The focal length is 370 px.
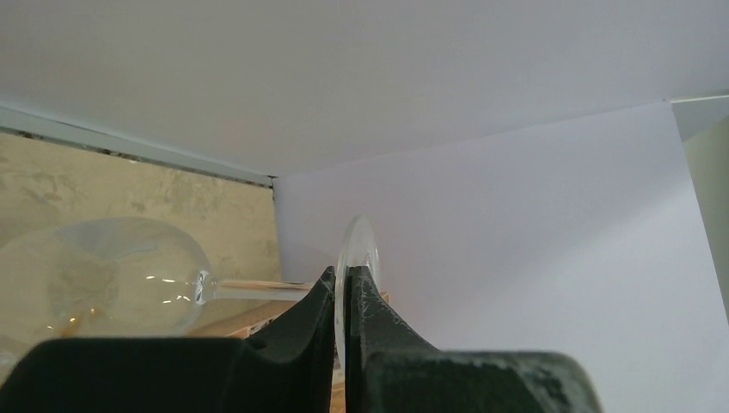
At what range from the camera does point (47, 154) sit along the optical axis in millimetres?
438

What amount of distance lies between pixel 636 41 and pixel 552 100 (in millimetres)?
196

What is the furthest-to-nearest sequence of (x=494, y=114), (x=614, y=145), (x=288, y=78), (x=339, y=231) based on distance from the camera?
(x=339, y=231) > (x=614, y=145) > (x=494, y=114) > (x=288, y=78)

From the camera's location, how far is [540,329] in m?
0.808

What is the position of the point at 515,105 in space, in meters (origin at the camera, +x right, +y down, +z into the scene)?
(0.262, -0.189, 0.663)

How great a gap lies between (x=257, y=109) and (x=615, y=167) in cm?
73.8

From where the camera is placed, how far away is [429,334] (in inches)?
34.49

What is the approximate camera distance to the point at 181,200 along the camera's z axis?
25.16 inches

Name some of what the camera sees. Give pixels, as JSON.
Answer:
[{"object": "bowl", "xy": [112, 275]}]

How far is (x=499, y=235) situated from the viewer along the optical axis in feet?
2.778

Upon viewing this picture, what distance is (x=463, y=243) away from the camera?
0.868 meters

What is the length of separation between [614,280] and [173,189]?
88.1 centimetres

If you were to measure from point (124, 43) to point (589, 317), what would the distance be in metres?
0.906

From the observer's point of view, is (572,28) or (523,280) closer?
(572,28)

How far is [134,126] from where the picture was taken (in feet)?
1.695

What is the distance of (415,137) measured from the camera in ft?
2.585

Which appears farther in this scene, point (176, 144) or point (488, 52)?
point (176, 144)

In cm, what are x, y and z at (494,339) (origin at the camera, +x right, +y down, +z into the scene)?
(28.3, 29.3, 83.3)
